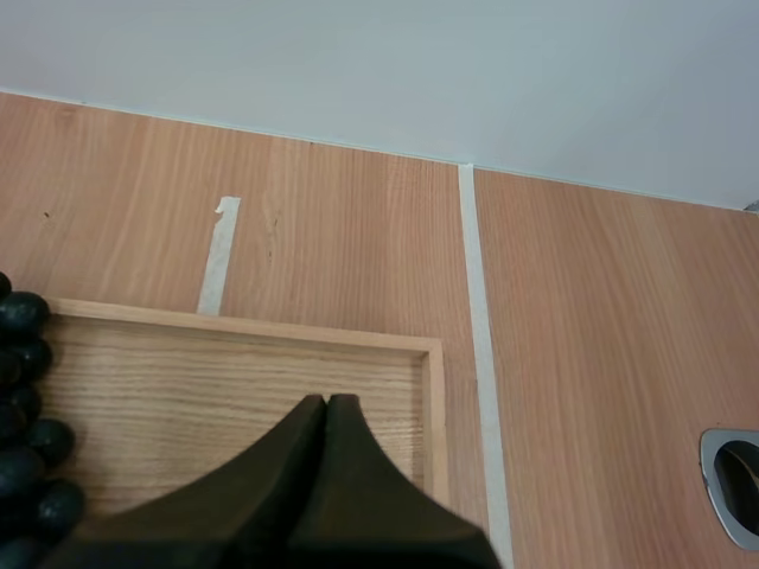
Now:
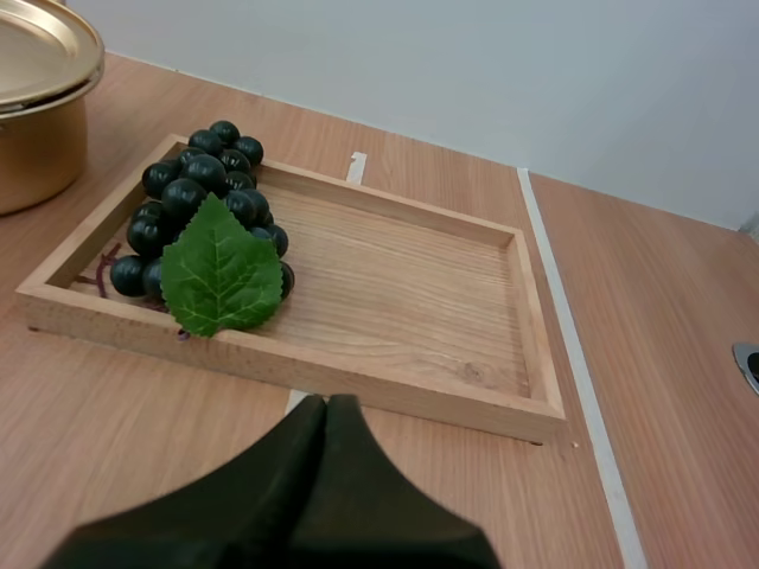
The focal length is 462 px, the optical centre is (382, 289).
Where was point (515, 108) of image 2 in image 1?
[448, 98]
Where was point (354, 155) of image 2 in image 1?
[220, 206]
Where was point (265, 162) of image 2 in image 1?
[64, 310]
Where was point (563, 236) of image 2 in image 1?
[509, 291]
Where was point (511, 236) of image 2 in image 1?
[425, 353]
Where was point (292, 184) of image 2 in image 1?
[112, 325]
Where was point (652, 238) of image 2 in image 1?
[629, 260]
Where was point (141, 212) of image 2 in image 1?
out of view
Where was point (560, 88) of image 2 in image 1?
[511, 69]
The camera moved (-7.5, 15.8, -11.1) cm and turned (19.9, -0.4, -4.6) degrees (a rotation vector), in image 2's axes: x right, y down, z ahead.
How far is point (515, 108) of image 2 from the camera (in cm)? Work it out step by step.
Match in image 1: (448, 98)
Lens distortion: small
With the camera's turn undone = (448, 98) rotated by (-19.9, 0.4, 4.6) degrees = (454, 274)
Shift in y = 274 - 108 = 166 px
Pixels from centre = 274 - 289 = -15 px
Depth = (focal length · move down - pixels from centre · move ahead) / shift = (462 · 15.8 - (-15) · (-11.1)) / 166 = (7299.6 - 166.5) / 166 = 7133.1 / 166 = 43.0 cm
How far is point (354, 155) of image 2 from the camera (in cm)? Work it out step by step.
Match in image 1: (220, 206)
Lens distortion: small
With the camera's turn undone = (220, 206) rotated by (-19.9, 0.4, 4.6) degrees = (225, 355)
Shift in y = 355 - 155 = 200 px
Pixels from centre = 355 - 289 = 66 px
Depth = (focal length · move down - pixels from centre · move ahead) / shift = (462 · 15.8 - 66 · (-11.1)) / 200 = (7299.6 - (-732.6)) / 200 = 8032.2 / 200 = 40.2 cm
